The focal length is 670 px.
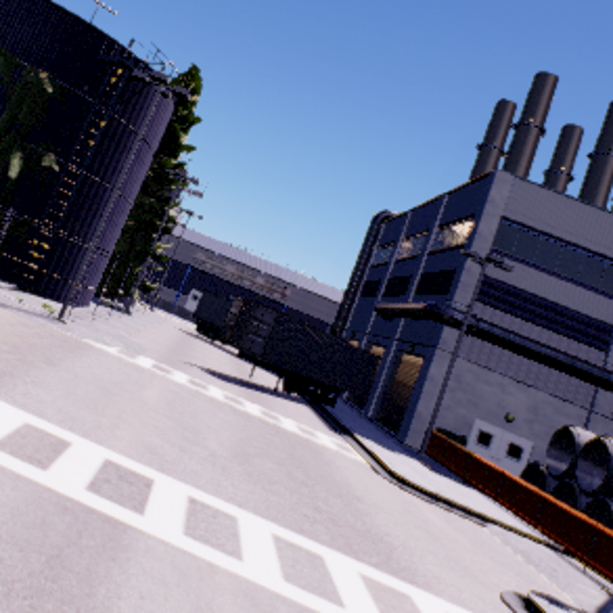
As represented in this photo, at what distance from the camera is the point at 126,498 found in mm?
9525

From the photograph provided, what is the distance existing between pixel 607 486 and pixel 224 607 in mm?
20286

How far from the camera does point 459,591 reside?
1329cm

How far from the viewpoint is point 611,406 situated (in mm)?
38106

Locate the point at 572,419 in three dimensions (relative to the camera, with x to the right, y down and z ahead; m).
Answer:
(12.75, 5.09, 38.05)

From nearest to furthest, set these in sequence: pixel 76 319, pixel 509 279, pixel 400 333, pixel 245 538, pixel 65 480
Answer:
pixel 65 480
pixel 245 538
pixel 76 319
pixel 509 279
pixel 400 333

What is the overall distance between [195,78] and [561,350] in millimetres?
28813

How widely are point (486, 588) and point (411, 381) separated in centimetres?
2634

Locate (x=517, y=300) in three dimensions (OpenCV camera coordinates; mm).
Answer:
(10519, -739, 37653)

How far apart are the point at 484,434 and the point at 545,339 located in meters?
5.71

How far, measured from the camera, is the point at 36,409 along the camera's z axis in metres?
11.7

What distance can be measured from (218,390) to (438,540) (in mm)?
11287

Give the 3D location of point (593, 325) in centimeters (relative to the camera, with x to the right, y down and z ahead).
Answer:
(1418, 46, 3822)

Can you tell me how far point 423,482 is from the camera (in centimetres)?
2379

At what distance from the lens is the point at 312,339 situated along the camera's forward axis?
35.1m

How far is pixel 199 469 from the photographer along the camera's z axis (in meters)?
13.0

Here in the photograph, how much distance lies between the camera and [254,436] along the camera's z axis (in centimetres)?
1945

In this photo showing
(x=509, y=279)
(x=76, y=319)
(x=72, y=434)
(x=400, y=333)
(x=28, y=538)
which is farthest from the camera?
(x=400, y=333)

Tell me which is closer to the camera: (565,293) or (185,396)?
(185,396)

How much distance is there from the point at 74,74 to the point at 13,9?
3776 mm

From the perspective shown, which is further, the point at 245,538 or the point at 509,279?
the point at 509,279

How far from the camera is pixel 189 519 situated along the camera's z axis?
9.96 meters

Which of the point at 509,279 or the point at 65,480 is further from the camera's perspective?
the point at 509,279
